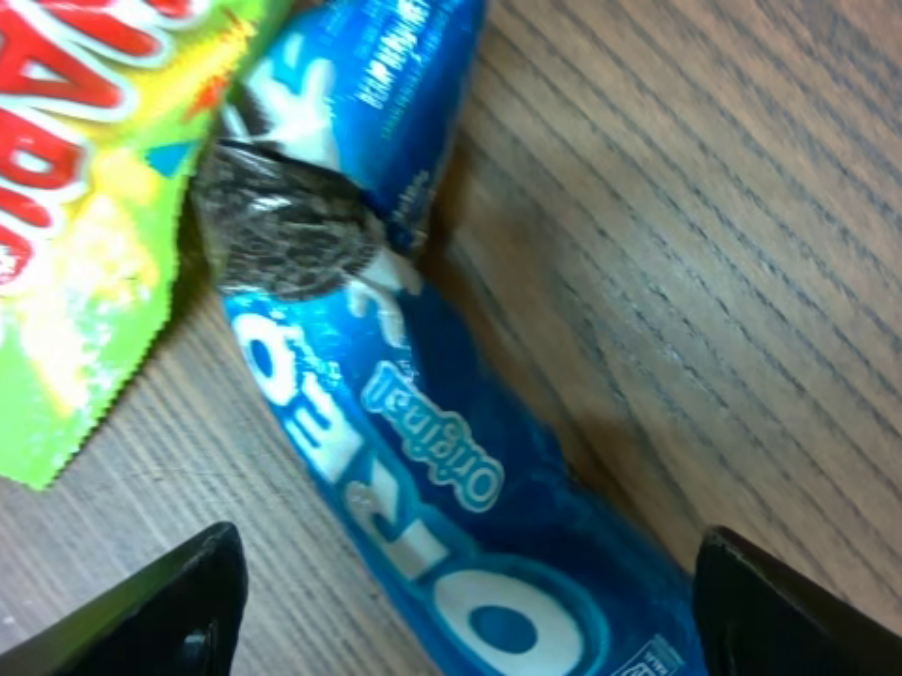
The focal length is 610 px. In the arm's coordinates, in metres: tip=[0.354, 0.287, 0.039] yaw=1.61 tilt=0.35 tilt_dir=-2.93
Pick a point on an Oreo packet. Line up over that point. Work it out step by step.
Oreo packet: pixel (532, 588)
Going straight down, the gripper lands at: (468, 536)
Gap right in the image ≈ 0.011 m
Gap up in the image ≈ -0.009 m
Image right, in the arm's axes = (cos(yaw), sin(yaw)) = (cos(1.61), sin(1.61)) = (-0.039, 0.999)
Image up, in the arm's axes = (-sin(yaw), cos(yaw)) = (-0.999, -0.039)
Move = gap right × image right + gap up × image up = 0.011 × (-0.039, 0.999) + (-0.009) × (-0.999, -0.039) = (0.009, 0.011) m
Target = tip + move = (0.354, 0.287) + (0.009, 0.011) = (0.363, 0.298) m
Length of the move = √(0.009² + 0.011²) = 0.014 m
Lined up already (within 0.02 m)? 0.014 < 0.02, so yes
